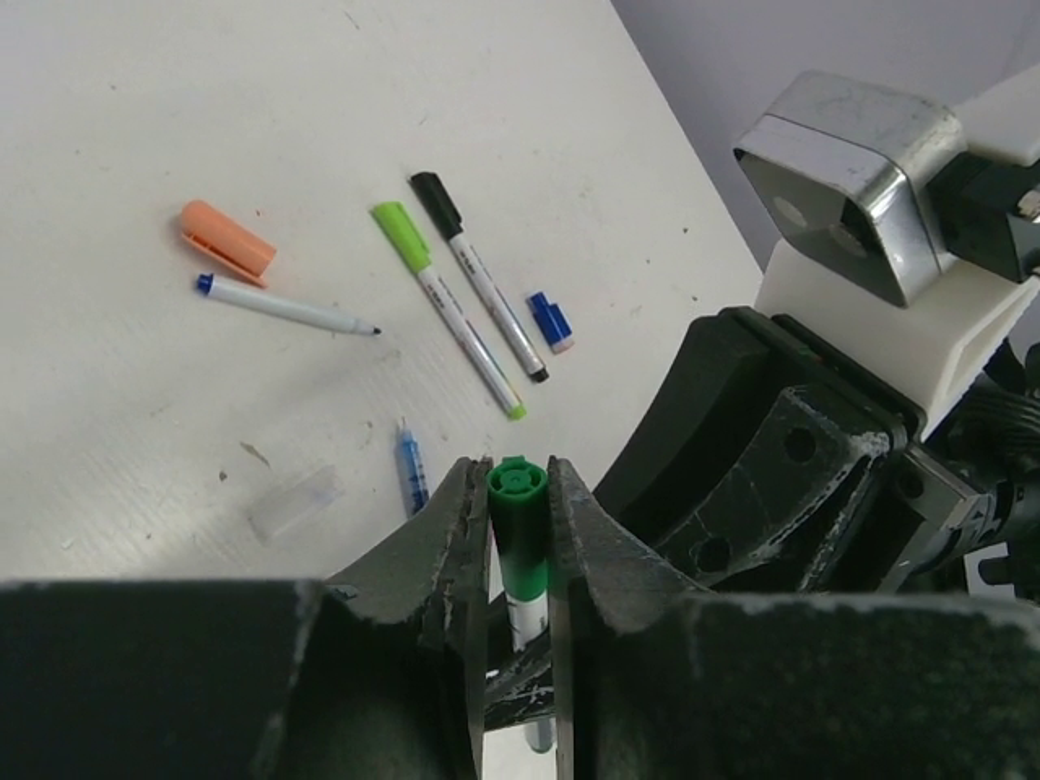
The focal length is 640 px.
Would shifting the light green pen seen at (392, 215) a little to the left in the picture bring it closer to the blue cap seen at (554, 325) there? no
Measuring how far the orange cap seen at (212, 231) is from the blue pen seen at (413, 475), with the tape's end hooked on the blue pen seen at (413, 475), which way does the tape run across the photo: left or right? left
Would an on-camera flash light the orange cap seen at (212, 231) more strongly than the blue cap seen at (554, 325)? yes
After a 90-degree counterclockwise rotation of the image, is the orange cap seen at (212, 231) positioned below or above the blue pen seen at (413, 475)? below
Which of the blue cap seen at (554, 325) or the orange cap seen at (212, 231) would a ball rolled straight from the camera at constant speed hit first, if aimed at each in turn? the orange cap
